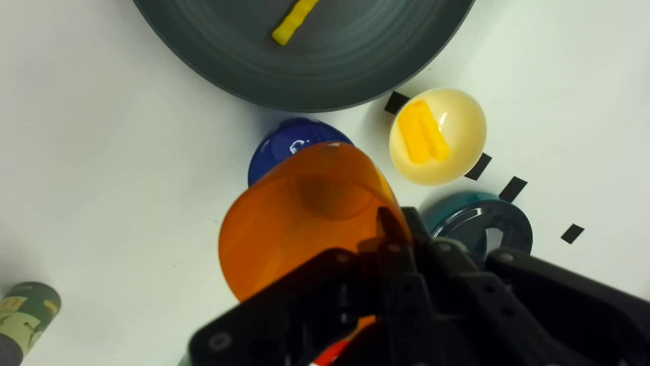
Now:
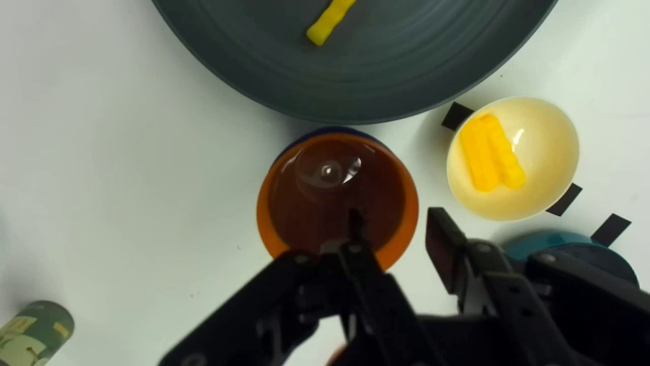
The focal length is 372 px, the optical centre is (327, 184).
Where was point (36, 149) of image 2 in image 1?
[18, 139]
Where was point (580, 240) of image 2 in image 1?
[491, 198]
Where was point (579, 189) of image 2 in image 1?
[489, 158]
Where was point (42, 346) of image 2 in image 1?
[37, 321]
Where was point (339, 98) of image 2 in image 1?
[302, 90]
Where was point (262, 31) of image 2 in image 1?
[233, 33]
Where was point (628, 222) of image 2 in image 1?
[525, 183]
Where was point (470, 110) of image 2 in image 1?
[407, 97]
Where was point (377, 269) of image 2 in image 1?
on the gripper
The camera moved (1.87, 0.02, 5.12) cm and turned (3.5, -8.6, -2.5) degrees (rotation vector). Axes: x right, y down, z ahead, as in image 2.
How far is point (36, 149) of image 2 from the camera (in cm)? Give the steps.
Same point in image 1: (18, 139)
Lens distortion: small
With the camera's turn undone = (18, 139) rotated by (-3.5, 8.6, 2.5) degrees = (105, 154)
Disparity in x = 105 - 36 = 69 px
Pixels from centre = 105 - 327 = -222 px
Depth = (focal length × move right - pixels from centre × move ahead) / disparity = (372 × 1.87 - (-222) × 5.12) / 69 = (695.64 - (-1136.64)) / 69 = 1832.28 / 69 = 26.6 cm
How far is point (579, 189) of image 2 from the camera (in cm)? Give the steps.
Same point in image 1: (489, 158)
Lens distortion: small
With the camera's turn undone = (489, 158) rotated by (-3.5, 8.6, 2.5) degrees = (561, 189)
Disparity in x = 561 - 579 = -18 px
Pixels from centre = 561 - 327 = 234 px
Depth = (focal length × move right - pixels from centre × move ahead) / disparity = (372 × 1.87 - 234 × 5.12) / (-18) = (695.64 - 1198.08) / (-18) = -502.44 / (-18) = 27.9 cm
